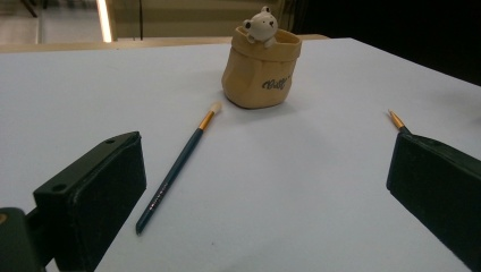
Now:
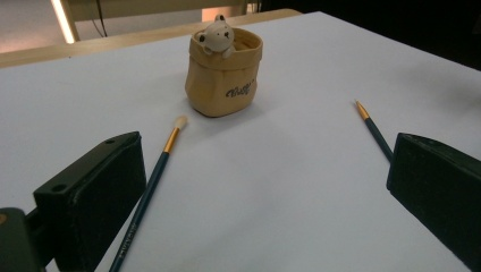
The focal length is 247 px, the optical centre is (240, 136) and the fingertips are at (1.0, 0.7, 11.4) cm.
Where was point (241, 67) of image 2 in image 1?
[280, 60]
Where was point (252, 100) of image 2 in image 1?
[285, 98]
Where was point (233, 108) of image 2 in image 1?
[267, 101]
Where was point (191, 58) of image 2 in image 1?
[232, 49]
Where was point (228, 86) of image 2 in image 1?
[265, 77]
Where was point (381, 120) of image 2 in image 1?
[417, 131]
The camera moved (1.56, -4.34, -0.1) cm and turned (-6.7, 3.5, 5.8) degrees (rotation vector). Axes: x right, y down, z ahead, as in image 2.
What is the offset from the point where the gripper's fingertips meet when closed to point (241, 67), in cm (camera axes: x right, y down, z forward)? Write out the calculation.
Match in image 1: (280, 60)
Lens distortion: small
With the camera's turn undone = (280, 60) rotated by (6.7, -3.5, -5.8) degrees = (256, 25)
Disparity in y = 25 - 67 = -42 px
Pixels from centre = 25 - 136 = -111 px
Depth = (focal length × move down - pixels from centre × move ahead) / disparity = (247 × (-4.34) - (-111) × (-0.1)) / (-42) = (-1071.98 - 11.1) / (-42) = -1083.08 / (-42) = 25.8 cm
Right of the camera = (x - centre x) × depth / focal length = (241 - 240) × 25.8 / 247 = 0.1 cm
Down from the camera = (y - centre y) × depth / focal length = (67 - 136) × 25.8 / 247 = -7.2 cm
Offset = (right, down, depth) - fingertips = (0.1, -7.2, 25.8) - (1.0, 0.7, 11.4) = (-0.9, -7.9, 14.4) cm
If I closed now, would that point be between the fingertips? no
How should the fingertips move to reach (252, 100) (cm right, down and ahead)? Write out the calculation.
Match in image 1: (285, 98)
Lens distortion: small
With the camera's turn undone = (285, 98) rotated by (6.7, -3.5, -5.8) degrees = (265, 65)
Disparity in y = 65 - 100 = -35 px
Pixels from centre = 65 - 136 = -71 px
Depth = (focal length × move down - pixels from centre × move ahead) / disparity = (247 × (-4.34) - (-71) × (-0.1)) / (-35) = (-1071.98 - 7.1) / (-35) = -1079.08 / (-35) = 30.8 cm
Right of the camera = (x - centre x) × depth / focal length = (252 - 240) × 30.8 / 247 = 1.5 cm
Down from the camera = (y - centre y) × depth / focal length = (100 - 136) × 30.8 / 247 = -4.5 cm
Offset = (right, down, depth) - fingertips = (1.5, -4.5, 30.8) - (1.0, 0.7, 11.4) = (0.5, -5.2, 19.4) cm
If I closed now, would that point be between the fingertips? no
